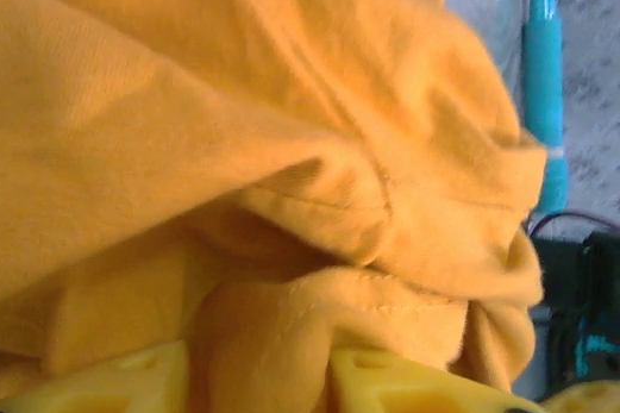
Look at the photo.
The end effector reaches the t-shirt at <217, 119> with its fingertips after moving 0.6 cm to the left, 4.9 cm up and 0.4 cm forward.
